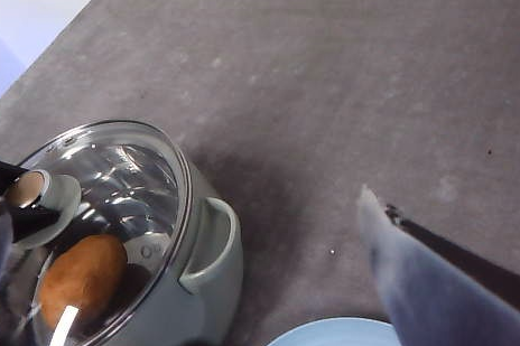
1. With the gripper opened to 3 cm, will the potato fit between the fingers? Return a boolean.
false
